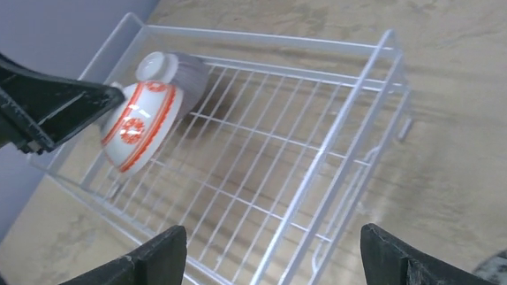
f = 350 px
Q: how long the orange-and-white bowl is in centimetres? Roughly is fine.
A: About 10 cm
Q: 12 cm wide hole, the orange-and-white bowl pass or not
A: Yes
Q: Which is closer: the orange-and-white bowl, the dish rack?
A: The orange-and-white bowl
